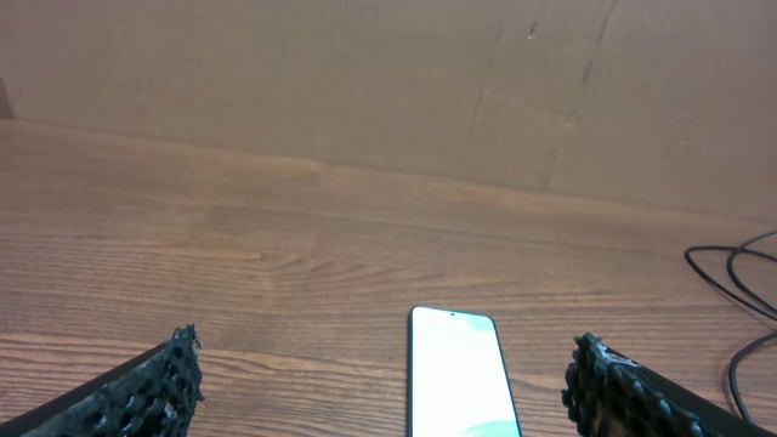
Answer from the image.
Q: Looking at the image, how far left or right of the fingertips is the phone seen at 459,402? Answer in a sentence.
A: Laterally, the phone seen at 459,402 lies away from the gripper tips by 49 mm right.
Q: How far does the hand have to reach forward to get level with the phone seen at 459,402? Answer in a sentence.
A: The along-axis distance from the fingertips to the phone seen at 459,402 works out to 120 mm.
Q: To center the gripper's aim on the phone seen at 459,402, which vertical direction in the camera picture? Answer in a sentence.
A: To face the phone seen at 459,402 head-on, the arm should shift in its camera frame down.
